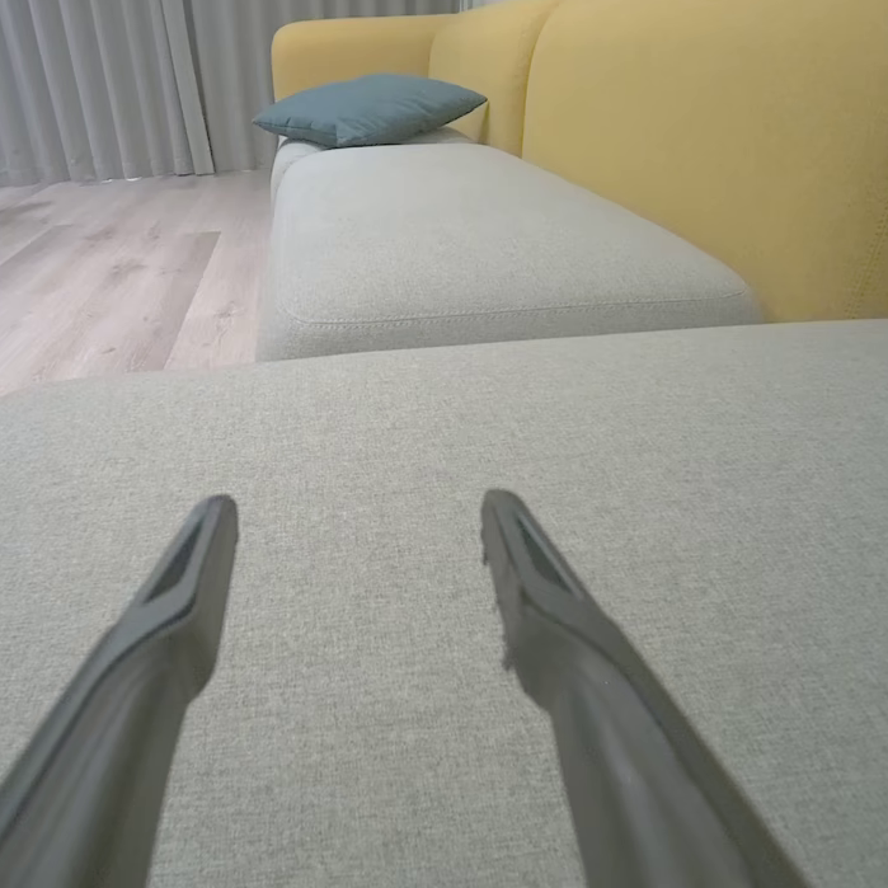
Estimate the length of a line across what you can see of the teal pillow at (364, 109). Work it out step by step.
True span ≈ 65.6 cm
Edge pixels: (254, 119), (486, 100)
Span in pixels = sqrt((486 - 254)^2 + (119 - 100)^2) = 233 px
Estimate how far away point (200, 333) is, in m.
1.496
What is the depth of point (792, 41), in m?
0.654
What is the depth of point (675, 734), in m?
0.061
